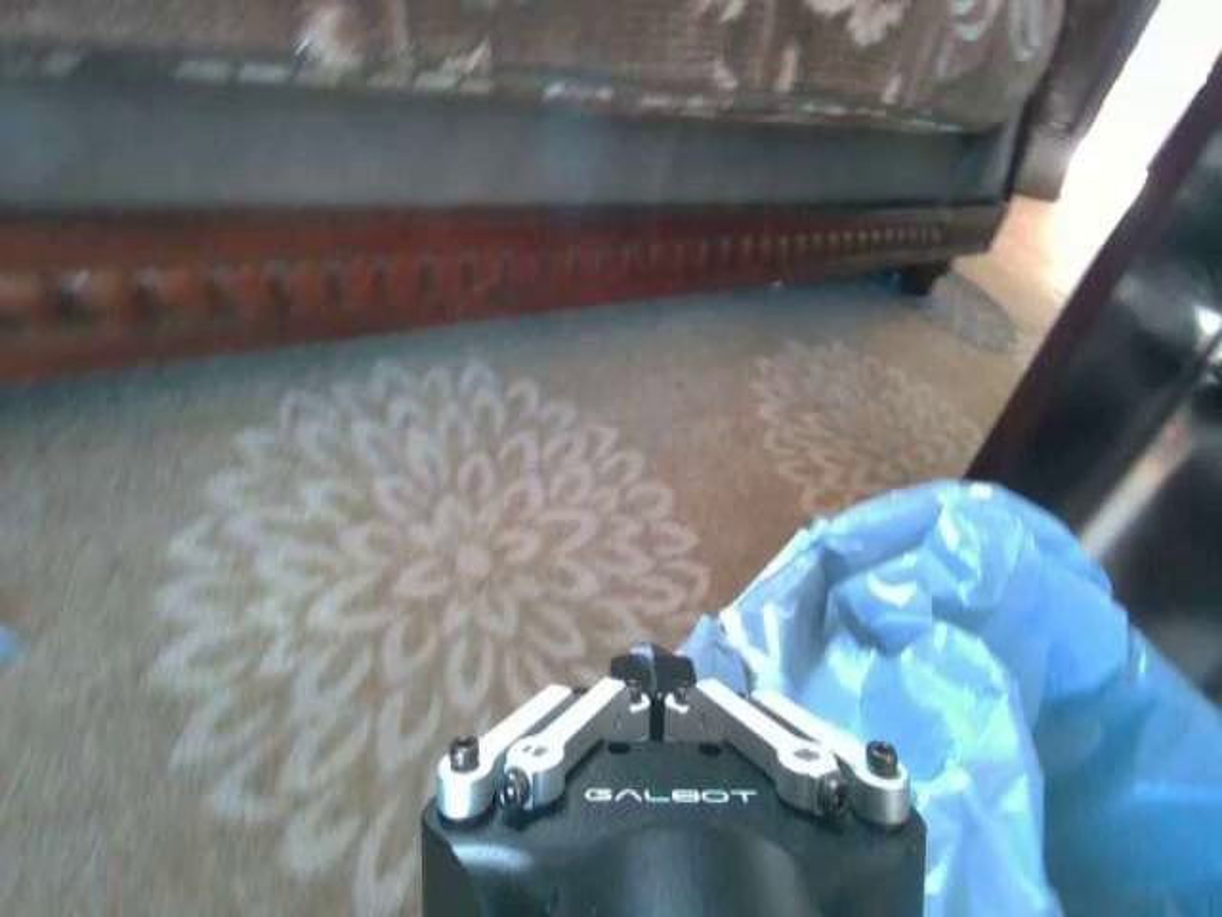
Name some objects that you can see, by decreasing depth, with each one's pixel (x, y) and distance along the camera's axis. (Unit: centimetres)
brown upholstered sofa: [180, 176], 41.2 cm
dark wooden furniture: [79, 291], 39.6 cm

